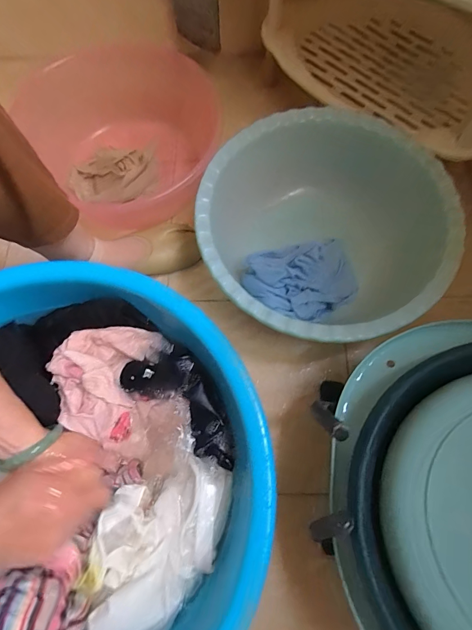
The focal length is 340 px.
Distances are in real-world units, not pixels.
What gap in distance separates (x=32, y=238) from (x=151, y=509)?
1.131 ft

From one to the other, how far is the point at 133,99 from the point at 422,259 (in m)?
0.67

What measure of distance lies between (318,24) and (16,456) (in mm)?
875

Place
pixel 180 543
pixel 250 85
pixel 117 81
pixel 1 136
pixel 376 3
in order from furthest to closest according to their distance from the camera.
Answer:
pixel 250 85 → pixel 117 81 → pixel 376 3 → pixel 180 543 → pixel 1 136

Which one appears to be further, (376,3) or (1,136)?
(376,3)

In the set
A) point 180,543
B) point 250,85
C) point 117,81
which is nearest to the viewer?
point 180,543

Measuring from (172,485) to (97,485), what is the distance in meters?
0.09

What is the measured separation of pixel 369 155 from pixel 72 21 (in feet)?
2.18

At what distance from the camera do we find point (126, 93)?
739 millimetres

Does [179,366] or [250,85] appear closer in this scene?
[179,366]

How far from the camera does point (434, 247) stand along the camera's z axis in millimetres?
535

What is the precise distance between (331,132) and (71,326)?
48.9 cm

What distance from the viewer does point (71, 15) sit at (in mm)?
680

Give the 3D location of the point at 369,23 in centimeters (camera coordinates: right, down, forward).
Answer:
(26.3, -57.7, 67.0)

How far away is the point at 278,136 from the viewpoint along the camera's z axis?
554 millimetres

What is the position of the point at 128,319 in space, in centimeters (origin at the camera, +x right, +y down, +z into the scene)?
(-14.2, 0.6, 44.9)

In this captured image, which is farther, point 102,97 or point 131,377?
point 102,97

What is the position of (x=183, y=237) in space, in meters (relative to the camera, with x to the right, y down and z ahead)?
(-0.094, -0.137, 0.597)

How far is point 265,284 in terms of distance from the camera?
50.8 centimetres

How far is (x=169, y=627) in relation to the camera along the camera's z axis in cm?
36.5

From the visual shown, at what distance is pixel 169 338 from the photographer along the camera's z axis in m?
0.46

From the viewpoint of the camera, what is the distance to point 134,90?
2.384ft

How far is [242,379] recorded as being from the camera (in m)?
0.38
